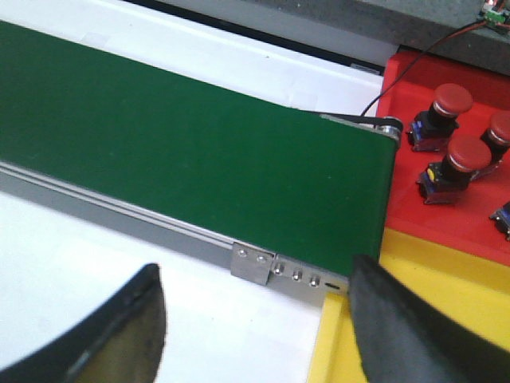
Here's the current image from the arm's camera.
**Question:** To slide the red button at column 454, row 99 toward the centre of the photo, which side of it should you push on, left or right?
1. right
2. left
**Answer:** 1.

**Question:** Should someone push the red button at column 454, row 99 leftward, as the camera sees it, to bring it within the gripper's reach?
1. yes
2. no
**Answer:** 1.

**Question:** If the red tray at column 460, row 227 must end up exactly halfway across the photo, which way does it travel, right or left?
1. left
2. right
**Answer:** 1.

